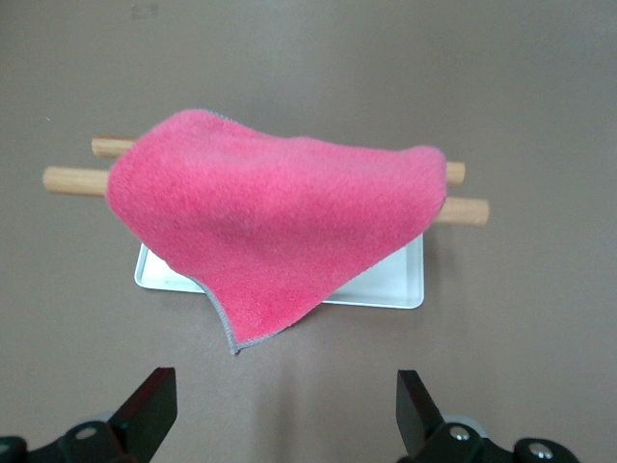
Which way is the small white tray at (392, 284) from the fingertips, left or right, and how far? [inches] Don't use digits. three inches right
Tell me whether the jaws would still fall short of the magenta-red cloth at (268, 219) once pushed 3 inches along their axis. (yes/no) no
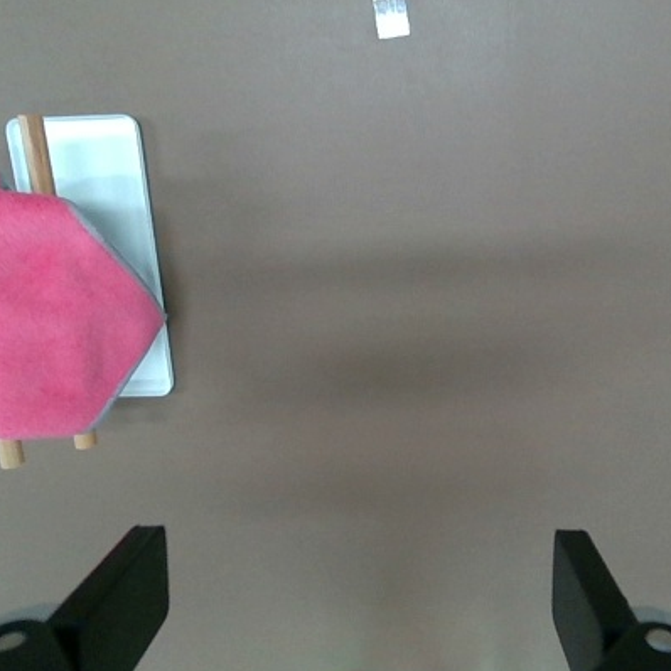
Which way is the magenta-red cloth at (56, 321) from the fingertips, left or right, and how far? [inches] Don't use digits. nine inches left
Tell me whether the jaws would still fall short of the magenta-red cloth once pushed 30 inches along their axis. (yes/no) no
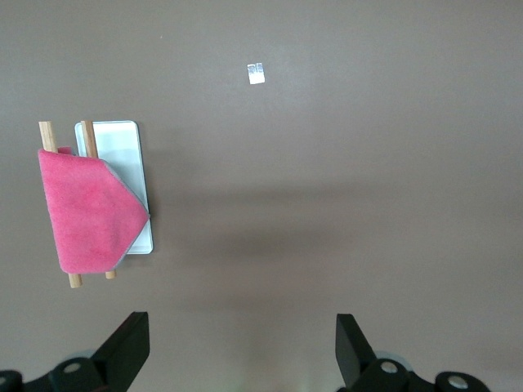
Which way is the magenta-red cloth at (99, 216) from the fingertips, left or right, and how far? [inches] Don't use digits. nine inches left
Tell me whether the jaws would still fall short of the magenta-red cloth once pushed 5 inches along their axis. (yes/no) yes
